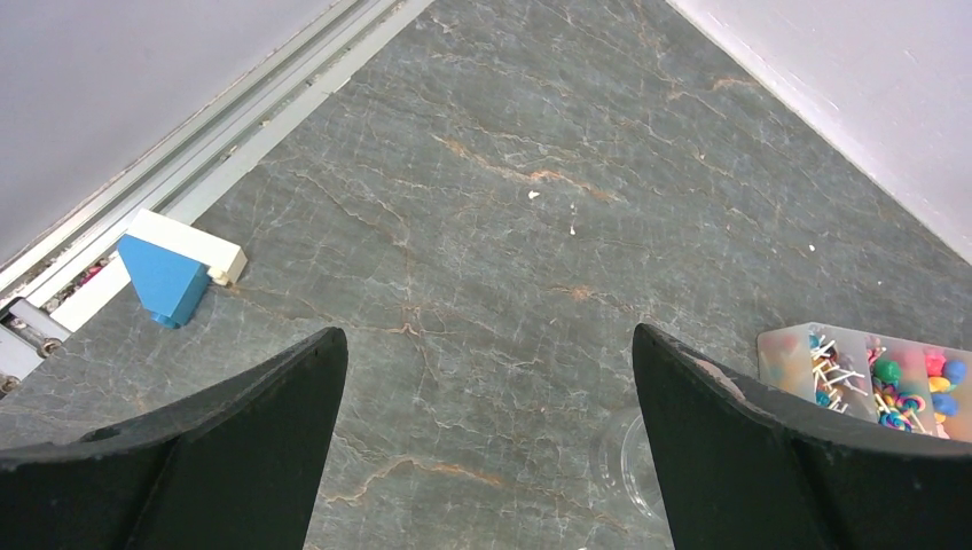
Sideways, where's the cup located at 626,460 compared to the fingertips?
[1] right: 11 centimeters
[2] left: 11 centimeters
1
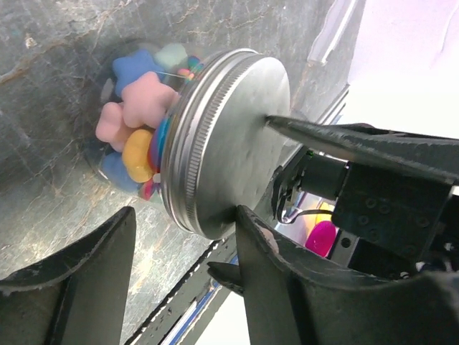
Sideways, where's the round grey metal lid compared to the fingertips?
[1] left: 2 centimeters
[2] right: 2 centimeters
2
